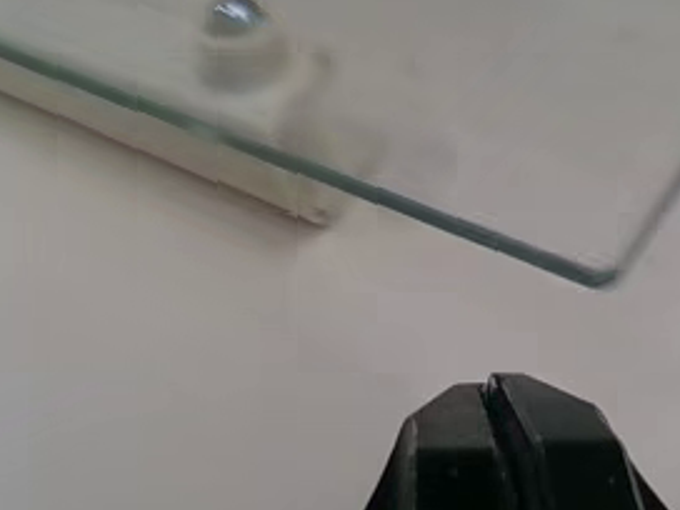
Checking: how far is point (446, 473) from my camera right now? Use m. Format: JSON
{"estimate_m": 0.071}
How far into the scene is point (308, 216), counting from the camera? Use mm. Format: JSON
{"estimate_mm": 164}
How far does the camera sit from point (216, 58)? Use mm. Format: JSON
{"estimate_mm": 158}
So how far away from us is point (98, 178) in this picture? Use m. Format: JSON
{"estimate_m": 0.186}
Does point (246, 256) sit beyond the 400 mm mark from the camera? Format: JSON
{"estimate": false}
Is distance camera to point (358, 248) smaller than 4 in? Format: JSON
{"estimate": false}
